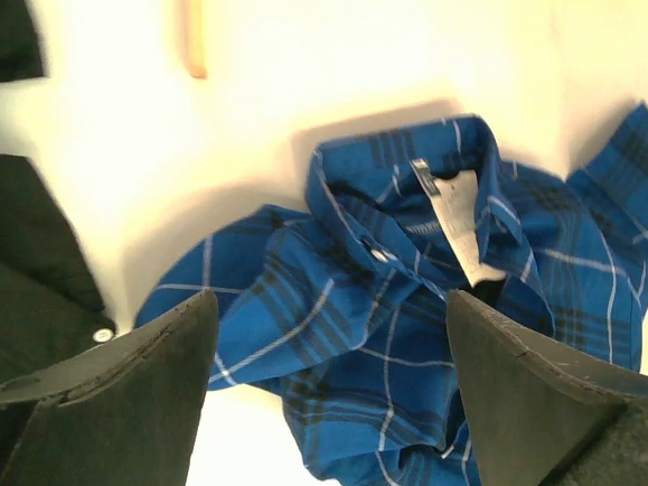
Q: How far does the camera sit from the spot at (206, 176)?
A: Roughly 0.366 metres from the viewpoint.
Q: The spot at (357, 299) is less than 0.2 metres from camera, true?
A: No.
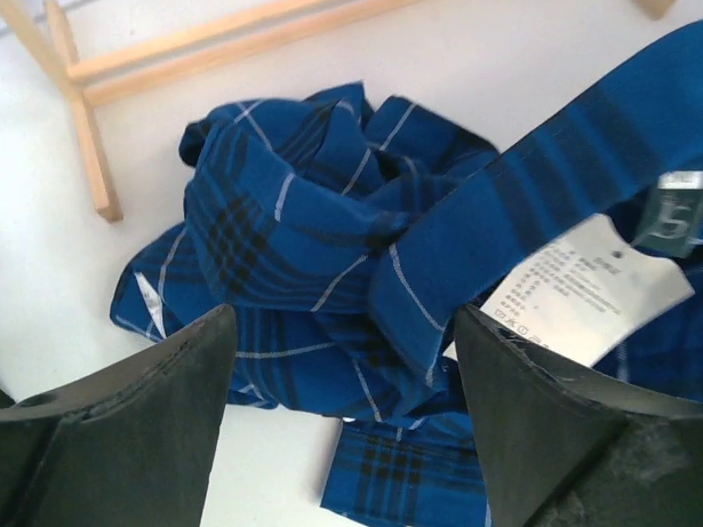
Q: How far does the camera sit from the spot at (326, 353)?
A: Roughly 0.269 metres from the viewpoint.
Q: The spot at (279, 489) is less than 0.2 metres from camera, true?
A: No.
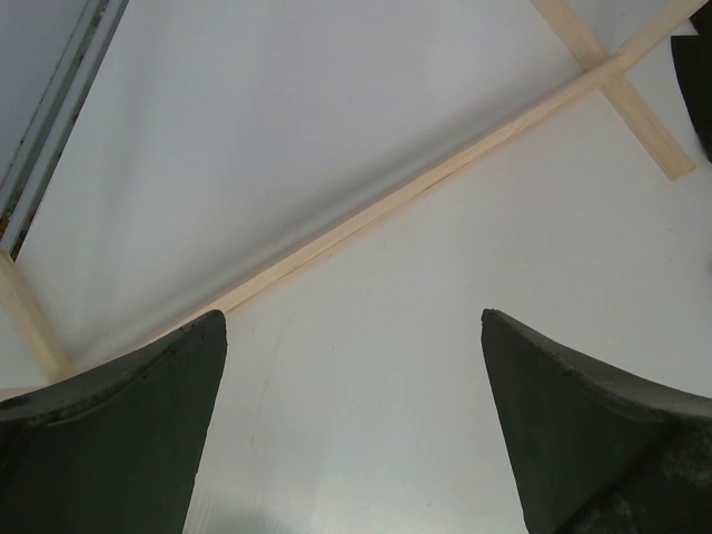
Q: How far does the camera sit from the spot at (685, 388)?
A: Roughly 0.410 metres from the viewpoint.
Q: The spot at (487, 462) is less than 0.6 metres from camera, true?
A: Yes.
